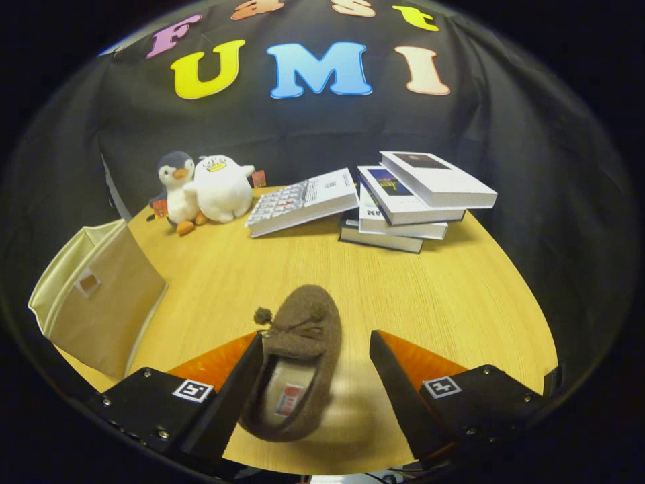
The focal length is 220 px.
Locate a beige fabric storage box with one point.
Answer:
[105, 306]

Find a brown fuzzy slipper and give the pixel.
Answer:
(310, 316)

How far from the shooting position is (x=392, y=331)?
26.7 centimetres

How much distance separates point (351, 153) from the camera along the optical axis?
0.73 m

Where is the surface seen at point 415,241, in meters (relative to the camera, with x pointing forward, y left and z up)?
(0.372, -0.167, 0.002)

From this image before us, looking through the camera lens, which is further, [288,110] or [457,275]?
[288,110]

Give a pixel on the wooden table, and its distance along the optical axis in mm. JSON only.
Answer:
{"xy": [458, 289], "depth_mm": 308}

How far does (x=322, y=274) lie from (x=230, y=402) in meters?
0.30

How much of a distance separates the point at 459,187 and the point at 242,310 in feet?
1.44

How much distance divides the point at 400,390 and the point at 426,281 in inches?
11.28

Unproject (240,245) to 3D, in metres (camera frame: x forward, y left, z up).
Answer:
(0.454, 0.176, -0.006)

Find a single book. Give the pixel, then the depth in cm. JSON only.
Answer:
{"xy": [299, 201], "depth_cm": 45.1}

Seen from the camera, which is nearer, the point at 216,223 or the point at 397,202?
the point at 397,202

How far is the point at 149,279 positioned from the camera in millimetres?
312

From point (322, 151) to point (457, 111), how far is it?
573 mm

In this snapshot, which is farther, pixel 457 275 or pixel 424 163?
pixel 424 163

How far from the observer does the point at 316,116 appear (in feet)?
2.12

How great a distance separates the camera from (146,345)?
0.25 m

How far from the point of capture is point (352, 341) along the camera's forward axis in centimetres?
26.1

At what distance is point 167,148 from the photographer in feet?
2.17

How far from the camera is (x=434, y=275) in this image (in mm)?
337
